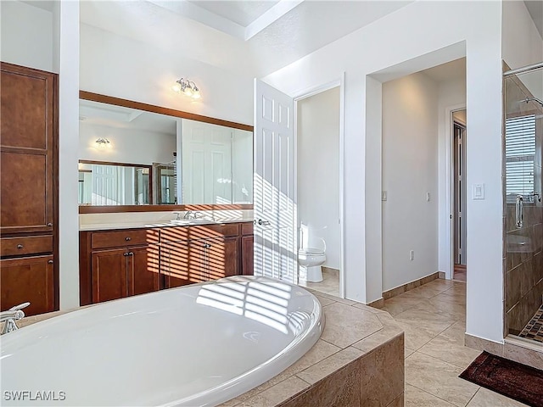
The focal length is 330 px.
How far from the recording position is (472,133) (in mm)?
2229

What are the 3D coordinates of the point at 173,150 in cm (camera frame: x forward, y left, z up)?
(349, 105, 57)

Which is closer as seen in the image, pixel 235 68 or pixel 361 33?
pixel 361 33

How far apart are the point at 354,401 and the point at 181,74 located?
3417 millimetres

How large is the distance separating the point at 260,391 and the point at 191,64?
3.47m

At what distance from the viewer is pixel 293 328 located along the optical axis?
4.95 ft

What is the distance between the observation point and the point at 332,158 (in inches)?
171

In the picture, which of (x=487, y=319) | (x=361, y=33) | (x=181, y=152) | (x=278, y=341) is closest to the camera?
(x=278, y=341)

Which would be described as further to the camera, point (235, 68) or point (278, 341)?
point (235, 68)

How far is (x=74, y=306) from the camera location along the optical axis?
2.35 m

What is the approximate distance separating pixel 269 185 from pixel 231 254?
83 centimetres

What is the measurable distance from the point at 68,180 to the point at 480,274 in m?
2.96

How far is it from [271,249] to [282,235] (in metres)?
0.25

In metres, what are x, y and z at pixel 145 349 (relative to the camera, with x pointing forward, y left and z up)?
(1.51, 0.58, -0.67)

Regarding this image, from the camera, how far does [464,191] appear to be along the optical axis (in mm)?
4980

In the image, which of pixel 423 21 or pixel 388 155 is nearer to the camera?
pixel 423 21

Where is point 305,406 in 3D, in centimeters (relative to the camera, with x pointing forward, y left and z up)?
(91, -9, -57)

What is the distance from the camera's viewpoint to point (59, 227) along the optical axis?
235cm

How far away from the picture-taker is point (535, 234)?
2.70 meters

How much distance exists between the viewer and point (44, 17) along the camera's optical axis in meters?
2.69

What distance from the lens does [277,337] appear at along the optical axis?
1562mm

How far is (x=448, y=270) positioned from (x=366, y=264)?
1905 mm

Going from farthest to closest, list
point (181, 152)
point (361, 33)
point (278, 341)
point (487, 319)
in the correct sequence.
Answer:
1. point (181, 152)
2. point (361, 33)
3. point (487, 319)
4. point (278, 341)
